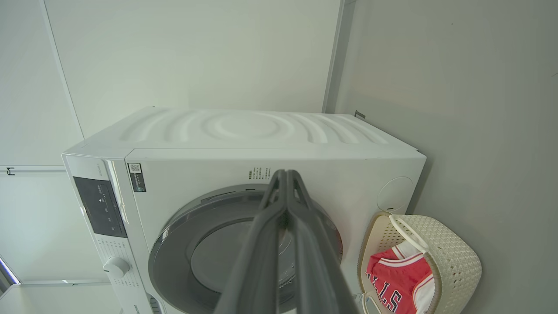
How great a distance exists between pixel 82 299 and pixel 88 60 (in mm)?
1070

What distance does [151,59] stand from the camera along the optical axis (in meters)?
0.78

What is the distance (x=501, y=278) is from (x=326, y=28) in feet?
2.94

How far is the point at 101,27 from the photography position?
705 millimetres

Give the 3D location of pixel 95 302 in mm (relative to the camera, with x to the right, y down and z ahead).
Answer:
(-861, 695, 969)

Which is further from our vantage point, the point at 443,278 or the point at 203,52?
the point at 203,52

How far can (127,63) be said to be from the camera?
0.77 meters

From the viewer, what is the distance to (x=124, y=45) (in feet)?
2.43

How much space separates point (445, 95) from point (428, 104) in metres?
0.04

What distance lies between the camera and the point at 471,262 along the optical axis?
1.192ft

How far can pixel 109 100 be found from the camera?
2.661 ft

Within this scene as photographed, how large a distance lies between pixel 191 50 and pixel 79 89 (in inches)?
17.58

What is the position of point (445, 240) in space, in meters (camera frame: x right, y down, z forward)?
(0.305, 0.152, 0.377)

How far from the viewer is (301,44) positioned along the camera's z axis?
2.790 ft

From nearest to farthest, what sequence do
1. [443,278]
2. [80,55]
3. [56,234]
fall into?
[443,278], [80,55], [56,234]

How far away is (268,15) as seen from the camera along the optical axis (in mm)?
781

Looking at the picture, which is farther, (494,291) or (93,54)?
(93,54)

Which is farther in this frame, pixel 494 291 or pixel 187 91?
pixel 187 91

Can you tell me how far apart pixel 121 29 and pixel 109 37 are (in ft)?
0.17

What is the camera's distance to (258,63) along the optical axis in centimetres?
84.4

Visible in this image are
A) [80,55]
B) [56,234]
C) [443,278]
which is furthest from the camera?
[56,234]

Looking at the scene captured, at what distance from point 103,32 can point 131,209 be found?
0.70 meters

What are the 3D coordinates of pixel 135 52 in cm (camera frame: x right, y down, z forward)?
(-50.9, -37.2, 75.9)
